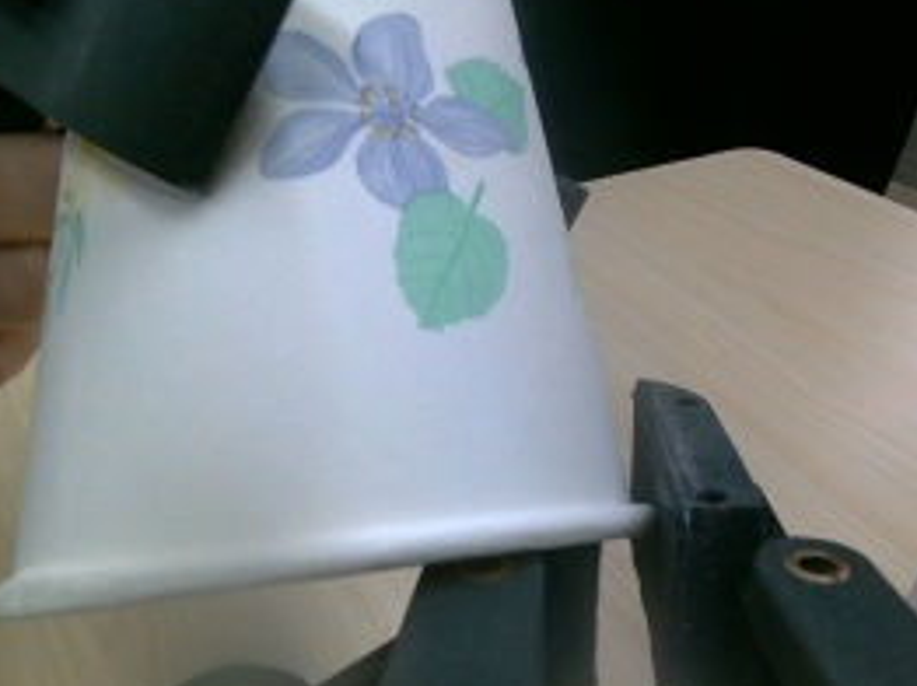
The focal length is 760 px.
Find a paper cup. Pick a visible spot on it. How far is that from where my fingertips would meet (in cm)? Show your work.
Where the fingertips would meet: pixel (601, 442), depth ≈ 11.2 cm
Paper cup: pixel (323, 411), depth ≈ 6.9 cm
Forward = object depth − fingertip depth = 6.9 − 11.2 = -4.3 cm
Right of the fingertips ≈ -2.9 cm
Down from the fingertips ≈ -0.5 cm
Distance = √(forward² + right² + down²) = √((-4.3)² + (-2.9)² + (-0.5)²) = 5.2 cm
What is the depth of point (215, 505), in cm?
8.3
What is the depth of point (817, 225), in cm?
50.1
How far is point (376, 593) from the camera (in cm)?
26.0
